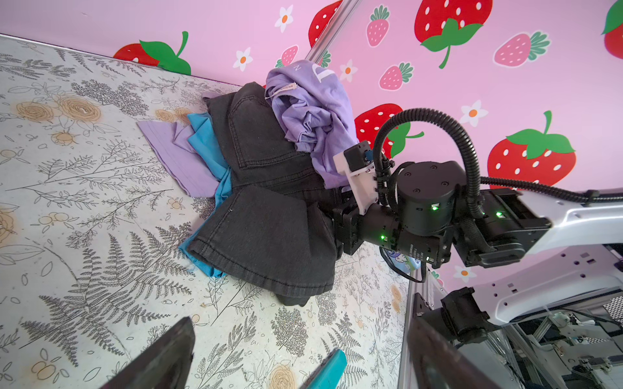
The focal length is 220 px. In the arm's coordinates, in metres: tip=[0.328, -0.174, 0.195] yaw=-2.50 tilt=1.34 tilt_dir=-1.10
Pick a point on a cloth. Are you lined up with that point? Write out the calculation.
Cloth: pixel (306, 93)
Spot straight below the gripper: below the picture
Offset right in the picture: about 0.020 m
Offset up in the picture: about 0.348 m
Picture right, in the arm's axes = (cos(yaw), sin(yaw)) = (cos(-2.50), sin(-2.50)) = (-0.801, -0.598)
Picture up, in the arm's axes = (-sin(yaw), cos(yaw)) = (0.598, -0.801)
Move = offset right * picture right + offset up * picture up = 0.020 * (-0.801, -0.598) + 0.348 * (0.598, -0.801) = (0.192, -0.291) m
Target = tip + move = (0.328, -0.174) + (0.192, -0.291) = (0.520, -0.465) m
Distance to move = sqrt(0.192^2 + (-0.291)^2) = 0.349 m
Lined up (within 0.02 m)? 0.349 >= 0.02, so no
